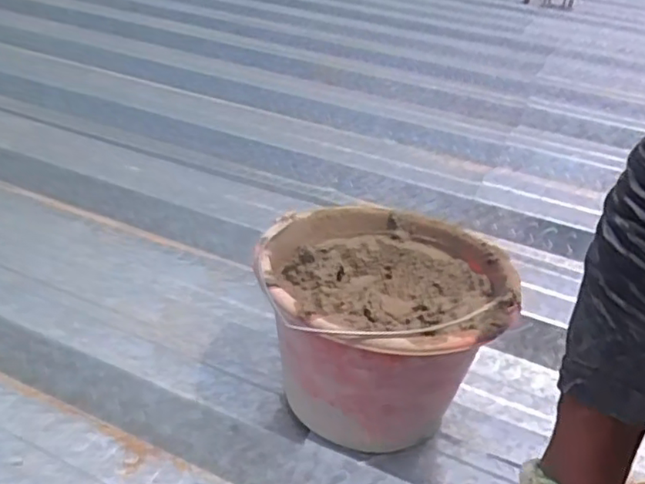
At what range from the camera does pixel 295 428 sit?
57.4 centimetres

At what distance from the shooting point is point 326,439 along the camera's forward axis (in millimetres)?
548

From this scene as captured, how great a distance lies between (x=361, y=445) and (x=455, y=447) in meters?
0.096

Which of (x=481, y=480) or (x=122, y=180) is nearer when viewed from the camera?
(x=481, y=480)

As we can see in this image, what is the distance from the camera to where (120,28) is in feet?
6.406

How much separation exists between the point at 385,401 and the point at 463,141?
957 millimetres

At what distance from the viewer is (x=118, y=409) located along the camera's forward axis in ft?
1.997

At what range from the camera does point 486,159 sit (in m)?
1.300

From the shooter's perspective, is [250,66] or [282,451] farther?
[250,66]

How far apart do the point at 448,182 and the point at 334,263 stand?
1.882ft

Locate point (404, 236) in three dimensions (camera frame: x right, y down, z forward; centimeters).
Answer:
(8.9, -0.6, 65.3)

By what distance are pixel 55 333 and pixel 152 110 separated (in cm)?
73.4

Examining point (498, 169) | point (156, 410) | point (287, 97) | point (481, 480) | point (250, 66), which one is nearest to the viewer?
point (481, 480)

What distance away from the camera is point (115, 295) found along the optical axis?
0.714 meters

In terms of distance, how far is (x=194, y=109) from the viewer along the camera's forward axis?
1.323 meters

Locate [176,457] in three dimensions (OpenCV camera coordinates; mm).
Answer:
(-141, 209, 586)

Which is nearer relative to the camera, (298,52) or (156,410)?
(156,410)

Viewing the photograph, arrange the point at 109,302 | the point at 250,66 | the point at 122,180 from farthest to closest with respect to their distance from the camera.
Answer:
1. the point at 250,66
2. the point at 122,180
3. the point at 109,302

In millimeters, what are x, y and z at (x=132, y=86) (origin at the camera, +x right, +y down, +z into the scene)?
(-447, -364, 1420)

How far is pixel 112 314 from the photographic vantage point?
2.244 ft

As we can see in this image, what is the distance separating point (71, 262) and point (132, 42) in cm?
123.8

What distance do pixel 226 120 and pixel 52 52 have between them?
0.709m

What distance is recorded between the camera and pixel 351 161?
1.146 m
